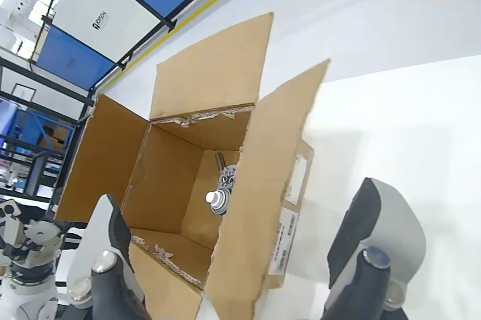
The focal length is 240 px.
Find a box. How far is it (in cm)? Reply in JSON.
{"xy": [158, 167], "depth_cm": 53.0}
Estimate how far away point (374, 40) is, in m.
1.033
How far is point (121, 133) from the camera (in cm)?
47.7
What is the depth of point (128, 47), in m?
3.210
